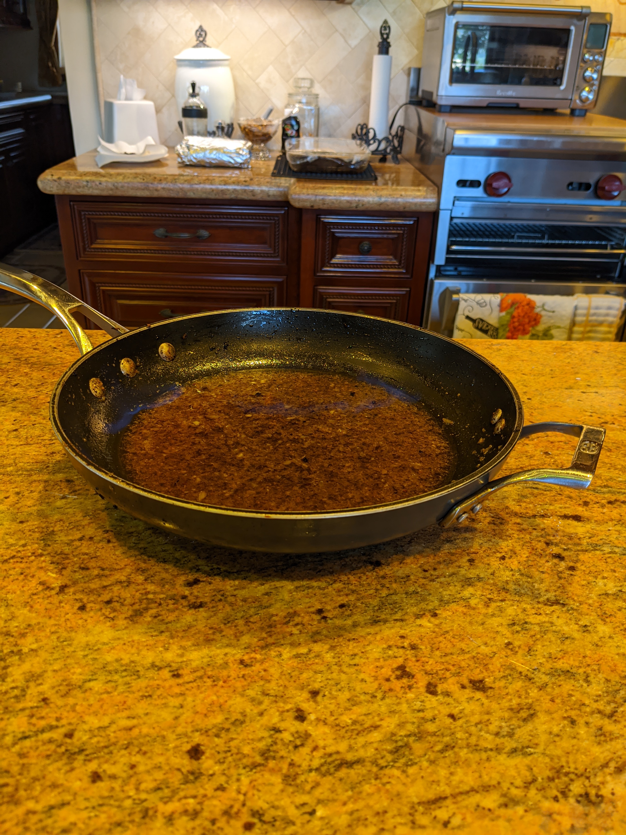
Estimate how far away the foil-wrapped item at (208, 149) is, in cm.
193.6
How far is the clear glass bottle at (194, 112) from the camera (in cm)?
199.6
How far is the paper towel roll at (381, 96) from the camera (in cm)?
207.7
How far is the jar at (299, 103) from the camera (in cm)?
211.7
